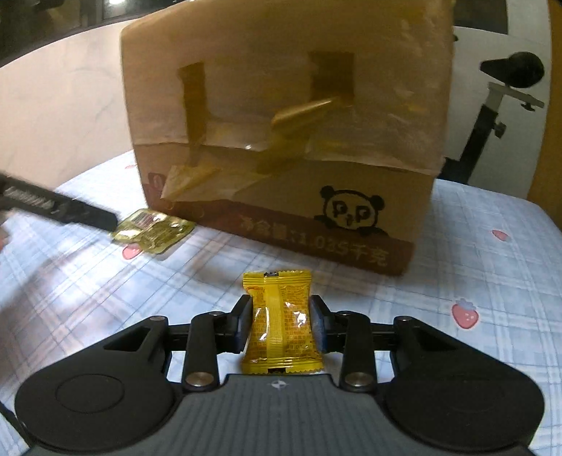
the point at x=406, y=61 z distance from camera = 11.9 centimeters.
depth at the box at x=288, y=133 = 14.7 centimeters.
the black stand at x=478, y=139 vs the yellow snack packet at x=281, y=321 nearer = The yellow snack packet.
the panda drawing at x=352, y=212 vs the blue checked cloth at x=480, y=249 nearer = The panda drawing.
closest to lens, the point at x=402, y=34 or the point at x=189, y=29 = The point at x=402, y=34.
the point at x=224, y=242 depth (from camera) = 24.3 centimeters.
